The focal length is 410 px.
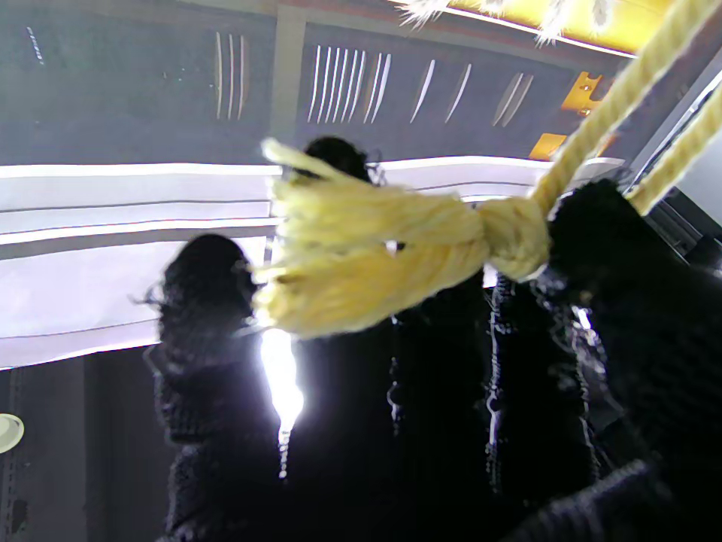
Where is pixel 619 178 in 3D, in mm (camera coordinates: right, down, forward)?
(583, -208, 888)

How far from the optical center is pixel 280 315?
82 mm

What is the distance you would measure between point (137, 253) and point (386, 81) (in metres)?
0.378

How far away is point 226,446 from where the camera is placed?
0.087 metres

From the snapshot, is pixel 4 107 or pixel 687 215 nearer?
pixel 4 107

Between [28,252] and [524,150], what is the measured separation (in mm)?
723

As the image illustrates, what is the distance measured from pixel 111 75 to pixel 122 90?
0.015m

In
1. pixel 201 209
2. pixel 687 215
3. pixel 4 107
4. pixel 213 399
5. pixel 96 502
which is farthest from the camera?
pixel 687 215

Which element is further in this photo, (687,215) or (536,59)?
(687,215)

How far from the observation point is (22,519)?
143.8 cm

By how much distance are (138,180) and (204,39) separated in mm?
169

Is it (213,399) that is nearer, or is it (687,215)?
(213,399)

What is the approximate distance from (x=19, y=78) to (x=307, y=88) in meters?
0.263

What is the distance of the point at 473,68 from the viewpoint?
55.3 cm

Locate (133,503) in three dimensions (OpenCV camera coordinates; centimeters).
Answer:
(-84.9, 87.2, 157.1)

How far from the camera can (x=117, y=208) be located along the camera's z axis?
1.591 ft

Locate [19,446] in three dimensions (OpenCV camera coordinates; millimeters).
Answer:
(-1239, 640, 1551)

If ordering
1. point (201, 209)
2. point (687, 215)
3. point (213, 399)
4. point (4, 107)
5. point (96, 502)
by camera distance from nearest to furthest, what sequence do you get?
point (213, 399) → point (4, 107) → point (201, 209) → point (96, 502) → point (687, 215)

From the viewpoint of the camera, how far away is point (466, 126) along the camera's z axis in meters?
0.622

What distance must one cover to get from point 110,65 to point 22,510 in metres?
1.731

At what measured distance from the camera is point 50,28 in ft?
1.179

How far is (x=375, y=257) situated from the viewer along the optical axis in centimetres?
8.5

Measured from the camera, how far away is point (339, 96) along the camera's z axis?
50.7cm
